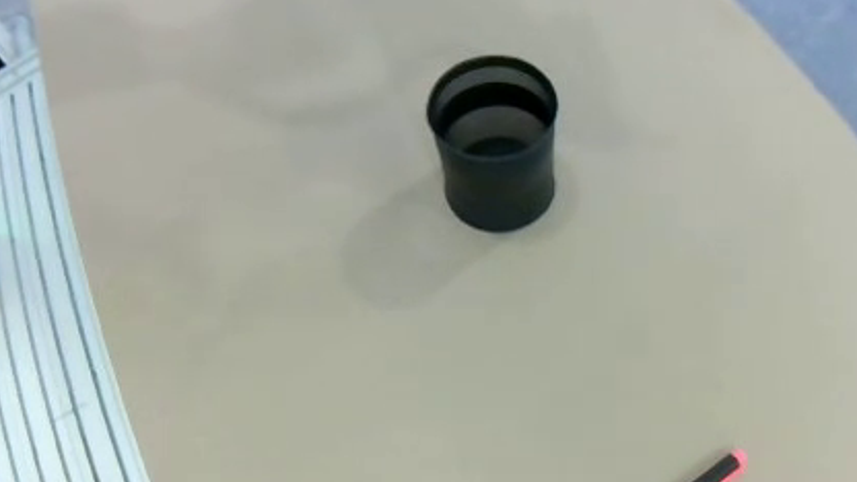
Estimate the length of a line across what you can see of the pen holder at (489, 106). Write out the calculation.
Physical size ≈ 12.2 cm
Edges: (492, 56), (492, 231)
Size in pixels = 231 - 56 = 175 px
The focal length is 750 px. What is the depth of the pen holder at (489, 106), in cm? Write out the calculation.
Distance = focal length * physical size / size in pixels = 750 * 12.2 / 175 = 52.3 cm
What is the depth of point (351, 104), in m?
0.590
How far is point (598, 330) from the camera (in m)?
0.499
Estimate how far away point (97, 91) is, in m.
0.633
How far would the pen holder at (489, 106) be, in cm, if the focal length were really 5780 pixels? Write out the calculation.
Distance = focal length * physical size / size in pixels = 5780 * 12.2 / 175 = 402.9 cm
